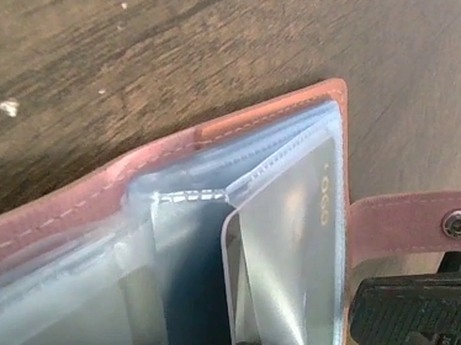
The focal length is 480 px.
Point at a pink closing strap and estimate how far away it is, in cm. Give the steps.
Pixel: (404, 223)
Edges: (419, 194), (426, 251)
Size in the image = √((426 − 419)² + (251 − 194)²) = 57 px
Physical size ≈ 1.7 cm
Depth = focal length × physical size / size in the image = 480 × 1.7 / 57 = 14.3 cm
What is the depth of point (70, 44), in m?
0.06
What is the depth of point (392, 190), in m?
0.18
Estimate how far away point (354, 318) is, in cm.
13.2
